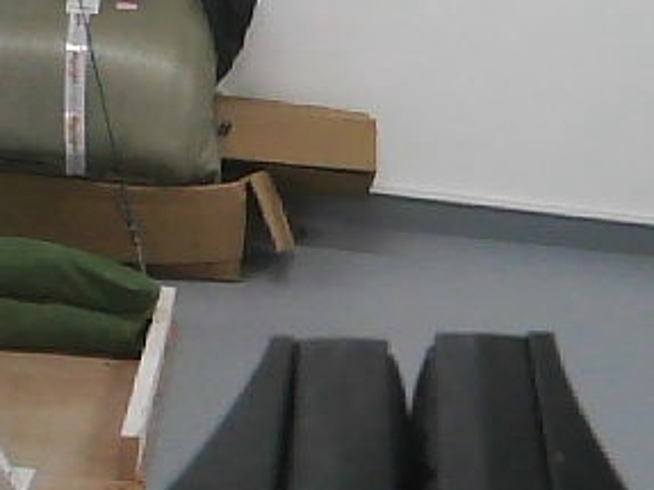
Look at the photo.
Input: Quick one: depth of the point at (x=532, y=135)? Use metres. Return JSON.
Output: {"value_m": 3.275}
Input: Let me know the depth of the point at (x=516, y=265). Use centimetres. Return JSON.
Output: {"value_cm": 317.1}
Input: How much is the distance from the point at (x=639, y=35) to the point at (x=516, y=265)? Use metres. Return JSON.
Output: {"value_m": 0.762}
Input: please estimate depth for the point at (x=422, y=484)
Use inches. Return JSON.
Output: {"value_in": 3.7}
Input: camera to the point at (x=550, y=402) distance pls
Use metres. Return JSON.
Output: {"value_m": 0.101}
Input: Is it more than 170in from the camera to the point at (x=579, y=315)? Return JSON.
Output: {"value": false}
